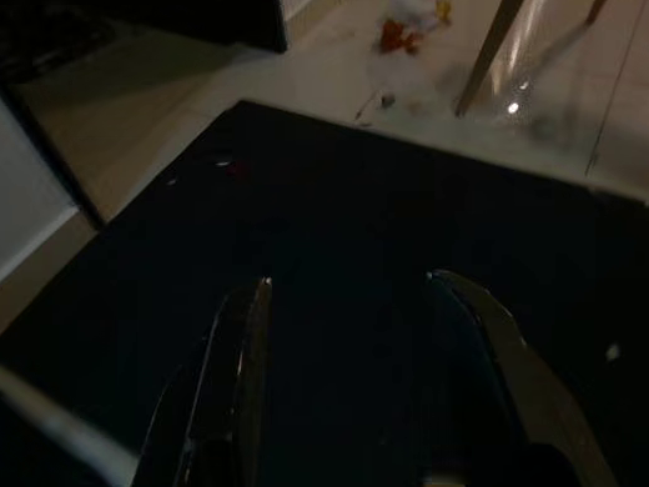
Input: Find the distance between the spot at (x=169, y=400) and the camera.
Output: 76 millimetres.
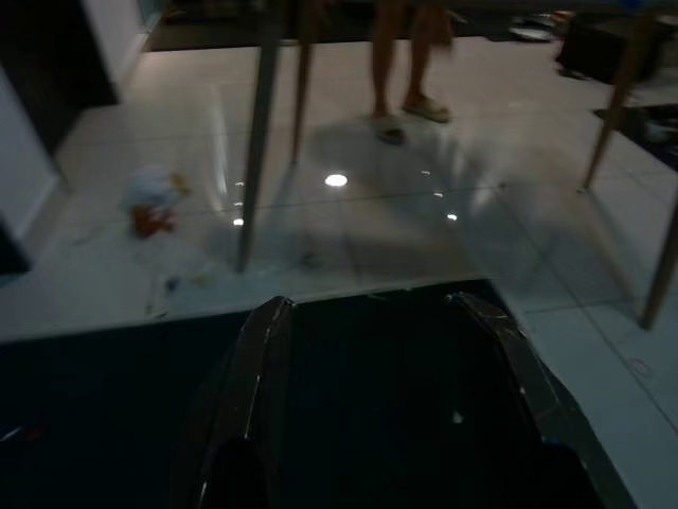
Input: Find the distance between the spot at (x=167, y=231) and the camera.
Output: 1308 millimetres.
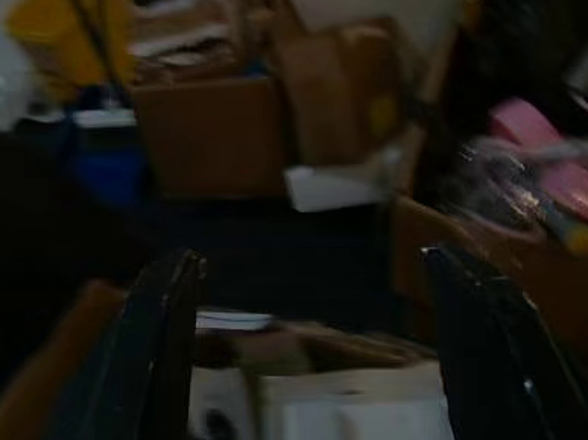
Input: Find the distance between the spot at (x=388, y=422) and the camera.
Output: 347 millimetres.
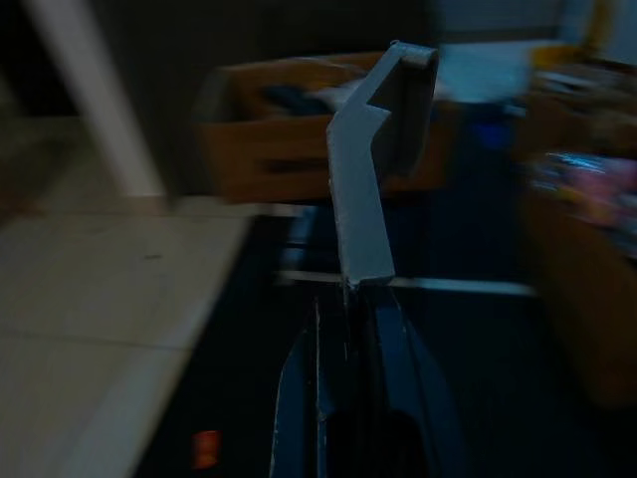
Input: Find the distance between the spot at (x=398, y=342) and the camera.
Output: 76 millimetres.
